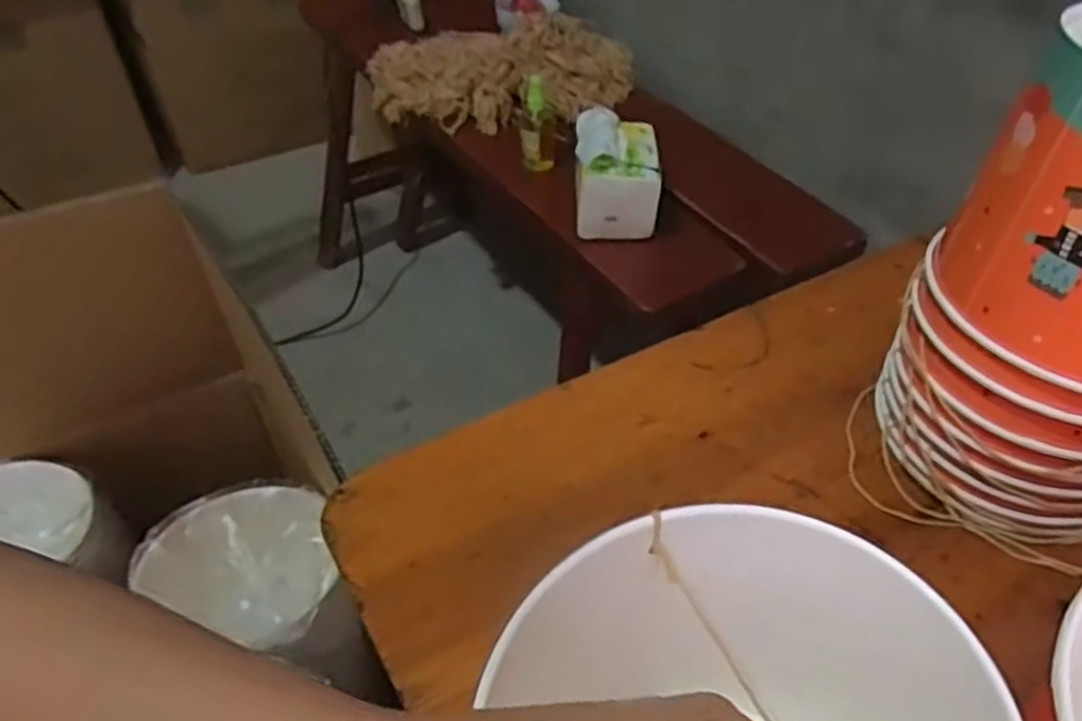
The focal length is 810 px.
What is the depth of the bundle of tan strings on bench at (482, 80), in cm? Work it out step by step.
Endpoints: (372, 104), (632, 54)
Physical span ≈ 38.7 cm
Span in the image = sqrt((632 - 372)^2 + (104 - 54)^2) = 265 px
Distance = focal length * physical span / span in the image = 810 * 38.7 / 265 = 118.3 cm
